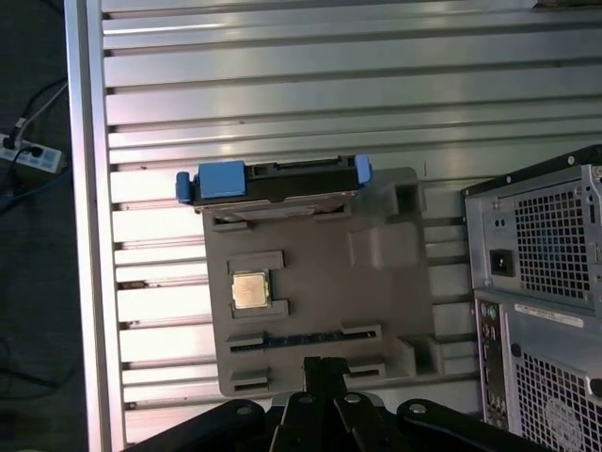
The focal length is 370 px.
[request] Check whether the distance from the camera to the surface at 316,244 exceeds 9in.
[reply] yes
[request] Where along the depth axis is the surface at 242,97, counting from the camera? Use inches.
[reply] approx. 15.1in
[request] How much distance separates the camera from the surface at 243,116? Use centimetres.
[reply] approx. 38.3cm
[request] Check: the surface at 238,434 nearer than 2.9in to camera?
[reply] no
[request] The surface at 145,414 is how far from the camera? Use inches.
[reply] approx. 14.5in
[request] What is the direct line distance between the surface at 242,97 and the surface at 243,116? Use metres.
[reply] approx. 0.020m
